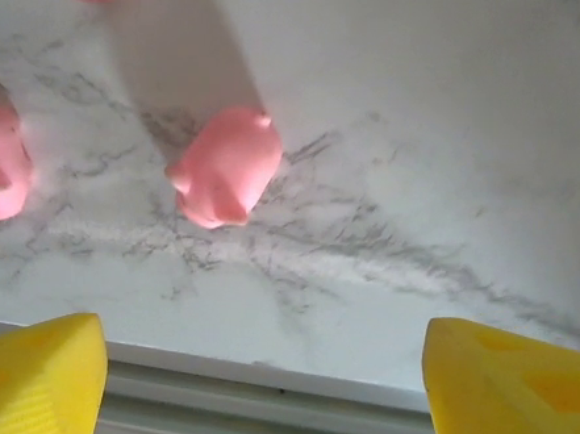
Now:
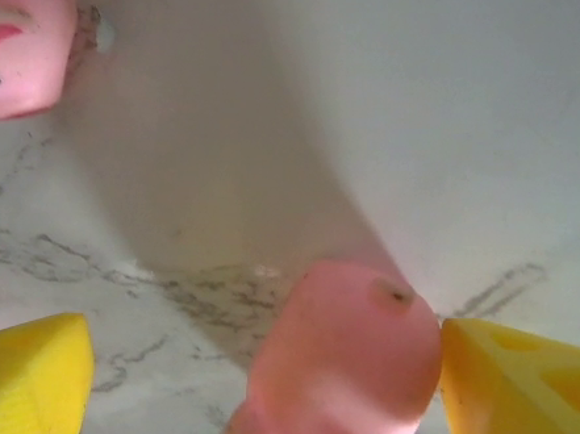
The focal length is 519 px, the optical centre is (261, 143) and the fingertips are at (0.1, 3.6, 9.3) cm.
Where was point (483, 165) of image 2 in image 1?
[319, 75]
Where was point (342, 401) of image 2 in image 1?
[225, 163]
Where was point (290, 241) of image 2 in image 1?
[216, 99]
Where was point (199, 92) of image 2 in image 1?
[185, 9]
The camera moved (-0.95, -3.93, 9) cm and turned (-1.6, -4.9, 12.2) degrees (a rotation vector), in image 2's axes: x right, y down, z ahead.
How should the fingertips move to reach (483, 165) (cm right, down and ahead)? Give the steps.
Match in image 1: (319, 75)
Lens distortion: small
Corrected for the turn = (319, 75) rotated by (1.6, 4.9, -12.2) degrees = (347, 44)
Disparity in x = 347 - 483 = -136 px
Pixels from centre = 347 - 261 = 86 px
Depth = (focal length * move right - pixels from centre * move ahead) / disparity = (519 * (-0.95) - 86 * 9) / (-136) = (-493.05 - 774) / (-136) = -1267.05 / (-136) = 9.3 cm
Right of the camera = (x - centre x) * depth / focal length = (483 - 261) * 9.3 / 519 = 4.0 cm
Down from the camera = (y - centre y) * depth / focal length = (165 - 143) * 9.3 / 519 = 0.4 cm
From the fingertips = (right, down, depth) - fingertips = (4.0, 0.4, 9.3) - (0.1, 3.6, 9.3) = (3.9, -3.2, 0.0) cm
Is that point where the fingertips would close? no
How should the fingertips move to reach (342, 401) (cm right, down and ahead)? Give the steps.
Match in image 1: (225, 163)
Lens distortion: small
Corrected for the turn = (225, 163) rotated by (1.6, 4.9, -12.2) degrees = (273, 151)
Disparity in y = 151 - 401 = -250 px
Pixels from centre = 151 - 143 = 8 px
Depth = (focal length * move down - pixels from centre * move ahead) / disparity = (519 * (-3.93) - 8 * 9) / (-250) = (-2039.67 - 72) / (-250) = -2111.67 / (-250) = 8.4 cm
Right of the camera = (x - centre x) * depth / focal length = (342 - 261) * 8.4 / 519 = 1.3 cm
Down from the camera = (y - centre y) * depth / focal length = (401 - 143) * 8.4 / 519 = 4.2 cm
From the fingertips = (right, down, depth) - fingertips = (1.3, 4.2, 8.4) - (0.1, 3.6, 9.3) = (1.2, 0.6, -0.9) cm
Is that point where the fingertips would close? yes
